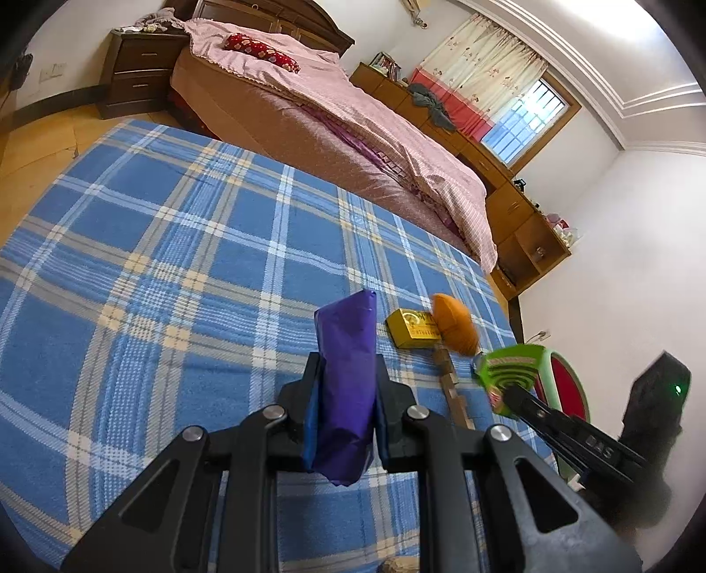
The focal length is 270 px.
width of the purple wrapper at <346, 388> in scene: 2 cm
